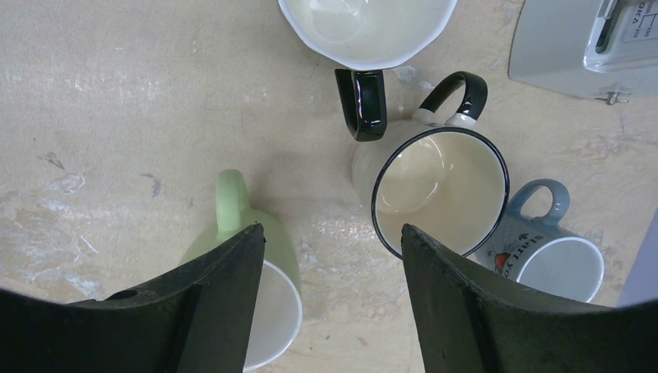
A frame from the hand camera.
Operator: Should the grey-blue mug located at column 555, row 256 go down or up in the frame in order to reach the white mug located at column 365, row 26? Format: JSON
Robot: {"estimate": "up"}
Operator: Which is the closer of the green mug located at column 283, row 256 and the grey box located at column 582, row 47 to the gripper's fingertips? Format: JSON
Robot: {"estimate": "green mug"}
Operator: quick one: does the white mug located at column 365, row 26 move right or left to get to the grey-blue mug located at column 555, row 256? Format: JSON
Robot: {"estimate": "right"}
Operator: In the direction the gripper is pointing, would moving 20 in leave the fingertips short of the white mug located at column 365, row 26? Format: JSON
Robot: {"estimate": false}
